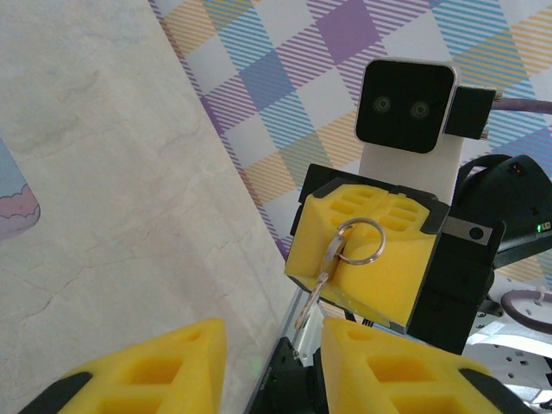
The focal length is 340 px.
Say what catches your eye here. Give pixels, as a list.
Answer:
- key (313, 291)
- ring (360, 241)

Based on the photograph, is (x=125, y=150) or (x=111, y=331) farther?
(x=125, y=150)

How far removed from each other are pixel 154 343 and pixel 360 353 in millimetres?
45

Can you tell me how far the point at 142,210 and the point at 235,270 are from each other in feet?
0.595

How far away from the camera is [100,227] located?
13.47 inches

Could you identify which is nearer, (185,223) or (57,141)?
(57,141)

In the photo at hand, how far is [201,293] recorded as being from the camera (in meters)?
0.437

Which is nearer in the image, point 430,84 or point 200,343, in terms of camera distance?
point 200,343

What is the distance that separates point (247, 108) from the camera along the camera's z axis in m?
0.700

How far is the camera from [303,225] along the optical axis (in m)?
0.131

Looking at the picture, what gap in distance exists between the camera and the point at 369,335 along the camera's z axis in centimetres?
7.8

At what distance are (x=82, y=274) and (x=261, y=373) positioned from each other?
0.959 feet

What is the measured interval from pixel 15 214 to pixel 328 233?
19.6cm

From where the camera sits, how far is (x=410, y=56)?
0.593 m

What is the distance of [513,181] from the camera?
21.3 centimetres

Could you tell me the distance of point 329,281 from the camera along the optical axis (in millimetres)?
107

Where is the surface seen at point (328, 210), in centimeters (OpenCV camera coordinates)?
(2.1, 0.1, 12.7)

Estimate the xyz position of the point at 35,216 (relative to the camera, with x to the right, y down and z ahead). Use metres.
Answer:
(-0.150, 0.006, 0.214)
